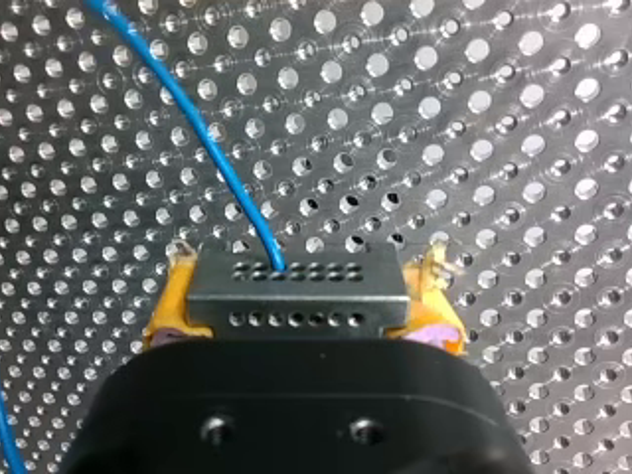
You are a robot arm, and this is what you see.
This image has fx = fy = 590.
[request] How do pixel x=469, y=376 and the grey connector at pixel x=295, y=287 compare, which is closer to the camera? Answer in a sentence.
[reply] Looking at pixel x=469, y=376 and the grey connector at pixel x=295, y=287, what sits nearer the lens is pixel x=469, y=376.
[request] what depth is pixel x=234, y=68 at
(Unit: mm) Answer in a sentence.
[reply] From the viewpoint of this photo, pixel x=234, y=68 is 268 millimeters away.
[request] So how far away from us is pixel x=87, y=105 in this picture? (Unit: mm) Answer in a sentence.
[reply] The camera is separated from pixel x=87, y=105 by 295 millimeters.
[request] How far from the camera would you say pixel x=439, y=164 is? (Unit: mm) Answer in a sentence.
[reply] Looking through the camera, pixel x=439, y=164 is about 261 millimeters away.
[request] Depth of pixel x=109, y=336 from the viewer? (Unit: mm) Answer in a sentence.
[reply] The distance from the camera to pixel x=109, y=336 is 351 millimeters.
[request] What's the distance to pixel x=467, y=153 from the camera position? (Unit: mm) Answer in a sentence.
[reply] Pixel x=467, y=153 is at a depth of 256 millimeters.
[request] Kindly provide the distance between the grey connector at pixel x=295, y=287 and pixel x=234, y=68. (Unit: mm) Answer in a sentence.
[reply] Measured in 3D, the distance from the grey connector at pixel x=295, y=287 to pixel x=234, y=68 is 178 millimeters.
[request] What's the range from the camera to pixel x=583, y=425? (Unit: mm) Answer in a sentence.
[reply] In this image, the depth of pixel x=583, y=425 is roughly 290 millimeters.
